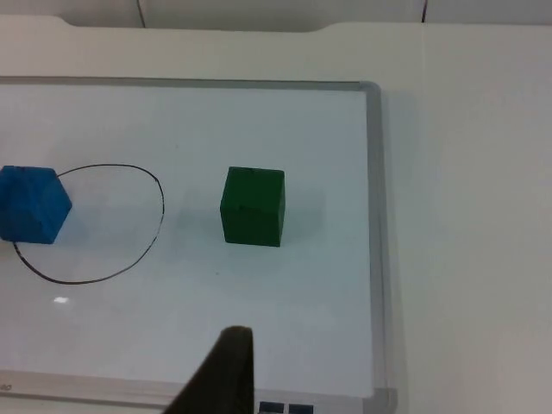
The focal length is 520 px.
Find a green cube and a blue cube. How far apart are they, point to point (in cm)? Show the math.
Green cube: pixel (254, 196), depth: about 43.9 cm
Blue cube: pixel (35, 203), depth: about 44.9 cm
Offset across the image: about 18.5 cm
Depth offset = 44.9 - 43.9 = 1.0 cm
Total distance = sqrt(offset across the image^2 + depth offset^2) = sqrt(18.5^2 + 1.0^2) = 18.5 cm
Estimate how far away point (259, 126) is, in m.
0.577
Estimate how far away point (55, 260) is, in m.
0.474
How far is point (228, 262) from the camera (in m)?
0.461
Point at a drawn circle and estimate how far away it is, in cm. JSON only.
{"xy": [112, 226], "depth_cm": 49.5}
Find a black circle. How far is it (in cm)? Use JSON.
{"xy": [37, 272], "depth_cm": 46.6}
